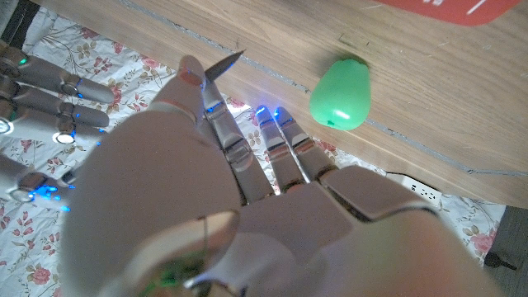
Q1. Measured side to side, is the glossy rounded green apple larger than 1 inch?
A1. yes

